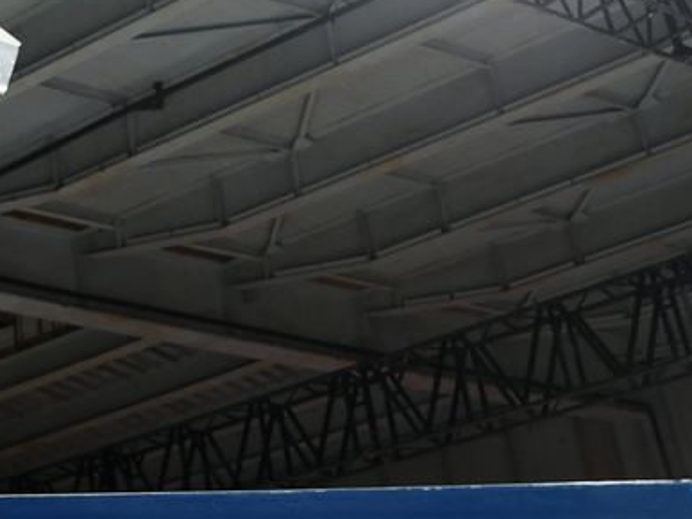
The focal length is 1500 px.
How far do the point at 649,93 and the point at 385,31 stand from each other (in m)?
3.69

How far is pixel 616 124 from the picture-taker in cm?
1580

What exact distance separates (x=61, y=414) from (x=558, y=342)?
7.67 metres

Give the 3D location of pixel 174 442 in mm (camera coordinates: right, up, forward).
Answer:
(-2233, -2378, 19668)

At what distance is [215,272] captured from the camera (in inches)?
667

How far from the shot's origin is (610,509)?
1584 millimetres

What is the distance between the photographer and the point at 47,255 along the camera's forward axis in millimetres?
15286

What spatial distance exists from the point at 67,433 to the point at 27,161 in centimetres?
863

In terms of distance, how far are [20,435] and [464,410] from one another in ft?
21.1

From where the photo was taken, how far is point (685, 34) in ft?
38.4

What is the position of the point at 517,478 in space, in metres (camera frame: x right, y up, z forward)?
(2.41, -3.10, 22.29)

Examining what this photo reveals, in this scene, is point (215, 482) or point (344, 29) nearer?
point (344, 29)

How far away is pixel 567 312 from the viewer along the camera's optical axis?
56.9 ft

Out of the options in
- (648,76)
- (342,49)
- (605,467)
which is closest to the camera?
(342,49)

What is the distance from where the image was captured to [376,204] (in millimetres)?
16870

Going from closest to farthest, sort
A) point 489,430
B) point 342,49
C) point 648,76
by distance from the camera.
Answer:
point 342,49
point 648,76
point 489,430

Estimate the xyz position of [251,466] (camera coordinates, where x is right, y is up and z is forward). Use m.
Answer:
(-1.57, -3.37, 24.96)

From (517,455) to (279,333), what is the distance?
22.4 ft

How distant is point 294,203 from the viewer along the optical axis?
49.4 feet

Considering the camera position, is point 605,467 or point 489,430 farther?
point 605,467

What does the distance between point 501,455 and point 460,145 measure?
876cm

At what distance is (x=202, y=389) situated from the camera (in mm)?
20617

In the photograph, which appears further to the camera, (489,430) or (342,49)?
(489,430)
